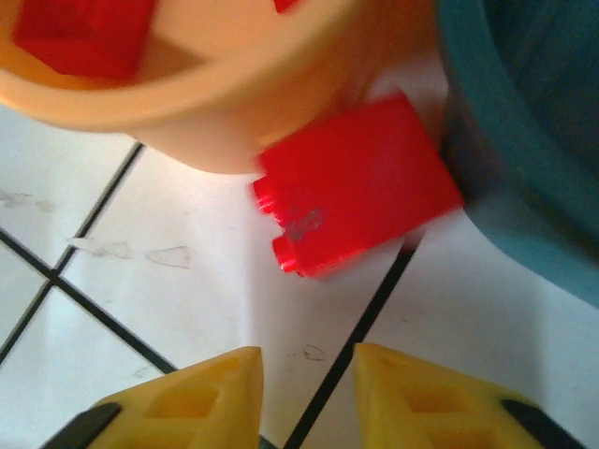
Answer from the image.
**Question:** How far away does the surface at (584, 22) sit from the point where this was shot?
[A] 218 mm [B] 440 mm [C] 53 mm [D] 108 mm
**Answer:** [D] 108 mm

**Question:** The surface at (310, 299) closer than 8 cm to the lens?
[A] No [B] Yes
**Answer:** [A] No

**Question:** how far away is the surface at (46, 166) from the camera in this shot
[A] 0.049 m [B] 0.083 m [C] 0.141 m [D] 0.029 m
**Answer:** [C] 0.141 m

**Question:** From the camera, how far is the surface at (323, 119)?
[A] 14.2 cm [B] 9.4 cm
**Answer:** [B] 9.4 cm

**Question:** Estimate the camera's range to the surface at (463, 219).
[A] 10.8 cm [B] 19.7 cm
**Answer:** [A] 10.8 cm

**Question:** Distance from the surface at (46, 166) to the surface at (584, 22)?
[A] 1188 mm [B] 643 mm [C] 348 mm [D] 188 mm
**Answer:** [D] 188 mm

